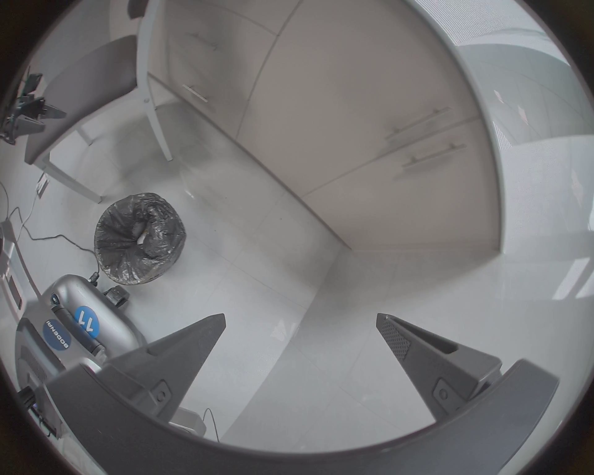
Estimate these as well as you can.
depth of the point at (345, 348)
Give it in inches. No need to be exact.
21
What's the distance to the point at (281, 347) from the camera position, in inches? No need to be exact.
29
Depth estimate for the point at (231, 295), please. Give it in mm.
654
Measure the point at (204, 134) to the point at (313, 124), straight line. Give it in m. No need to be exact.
0.58
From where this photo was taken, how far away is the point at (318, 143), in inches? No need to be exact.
17
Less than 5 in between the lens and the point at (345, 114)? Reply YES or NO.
NO
